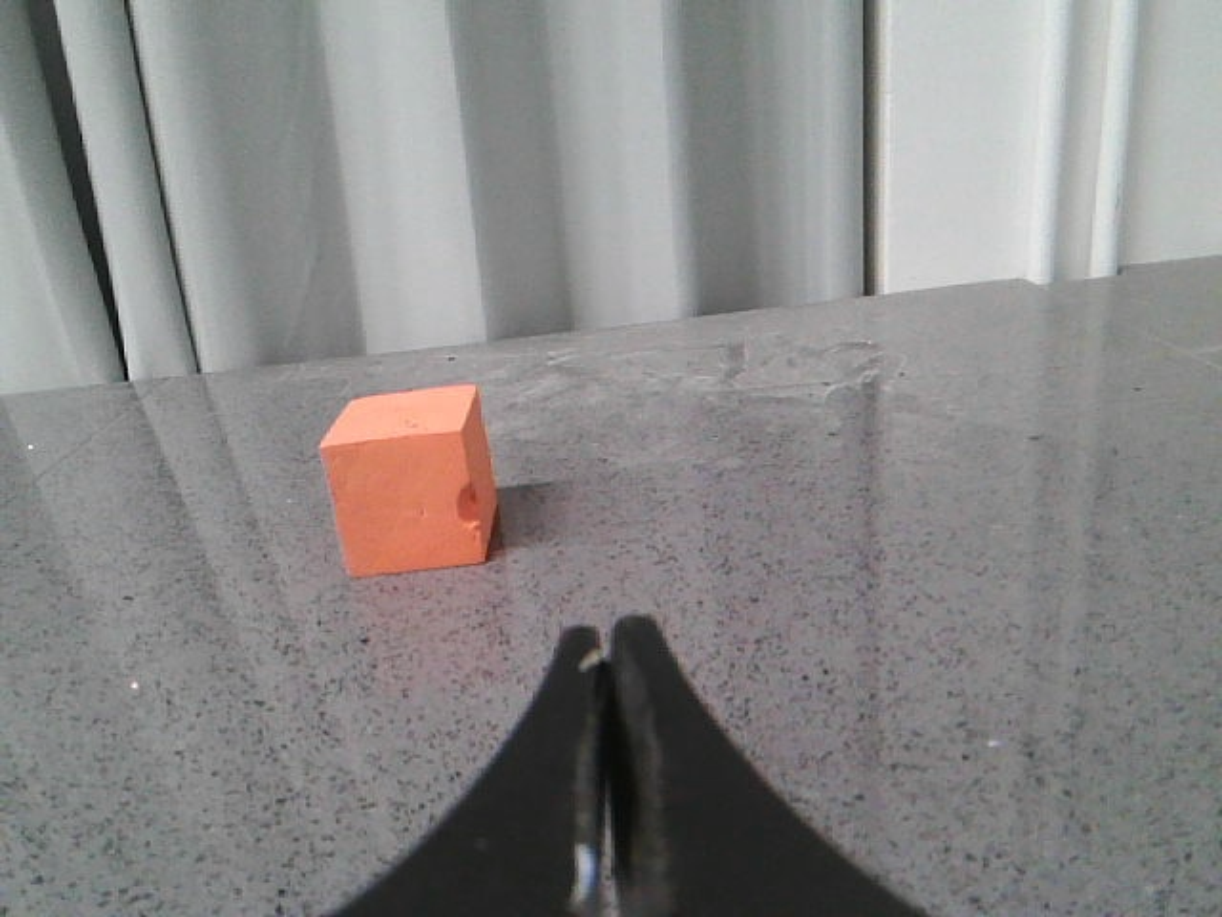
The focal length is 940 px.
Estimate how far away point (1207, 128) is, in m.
0.697
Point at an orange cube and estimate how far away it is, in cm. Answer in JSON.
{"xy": [405, 453], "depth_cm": 38.5}
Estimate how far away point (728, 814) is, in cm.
7.3
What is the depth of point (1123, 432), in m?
0.458
